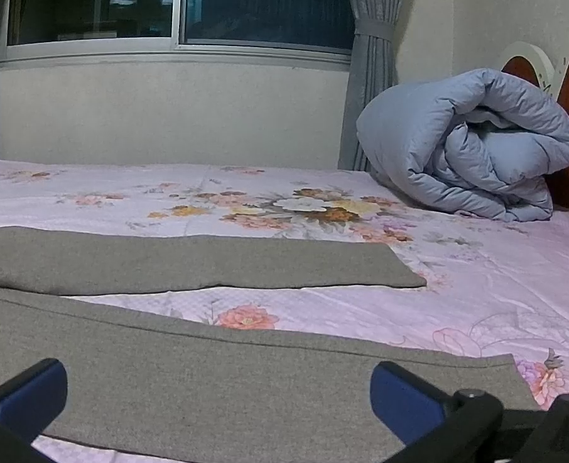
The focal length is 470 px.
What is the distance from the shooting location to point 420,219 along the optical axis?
3.069 ft

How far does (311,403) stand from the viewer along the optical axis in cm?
31.9

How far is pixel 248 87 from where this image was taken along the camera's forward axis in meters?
1.855

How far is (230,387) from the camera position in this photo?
1.082 ft

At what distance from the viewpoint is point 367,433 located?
0.950ft

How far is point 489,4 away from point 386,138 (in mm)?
977

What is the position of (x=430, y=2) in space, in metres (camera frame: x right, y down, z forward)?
(0.673, -1.013, 1.848)

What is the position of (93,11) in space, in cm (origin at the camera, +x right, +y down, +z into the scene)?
(-79.4, -96.7, 175.0)

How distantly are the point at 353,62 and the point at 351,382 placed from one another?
1737mm

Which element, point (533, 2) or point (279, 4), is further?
point (279, 4)

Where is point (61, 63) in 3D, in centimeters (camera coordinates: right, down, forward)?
(-92.4, -73.1, 174.8)

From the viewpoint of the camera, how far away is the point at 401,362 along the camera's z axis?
38.0 centimetres

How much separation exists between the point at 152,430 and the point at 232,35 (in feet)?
6.098

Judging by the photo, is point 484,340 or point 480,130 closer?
point 484,340

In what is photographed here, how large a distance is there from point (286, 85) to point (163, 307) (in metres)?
1.585

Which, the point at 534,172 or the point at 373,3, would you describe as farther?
the point at 373,3

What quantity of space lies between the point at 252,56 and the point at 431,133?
45.24 inches

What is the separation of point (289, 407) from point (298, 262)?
1.014 ft

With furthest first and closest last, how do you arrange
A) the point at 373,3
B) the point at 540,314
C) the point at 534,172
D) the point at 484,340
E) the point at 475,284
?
the point at 373,3 > the point at 534,172 > the point at 475,284 > the point at 540,314 > the point at 484,340

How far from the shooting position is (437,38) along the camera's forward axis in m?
1.891

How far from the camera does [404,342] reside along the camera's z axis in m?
0.416

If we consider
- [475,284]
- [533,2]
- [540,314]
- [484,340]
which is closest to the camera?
[484,340]

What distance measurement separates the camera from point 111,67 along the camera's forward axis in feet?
5.760
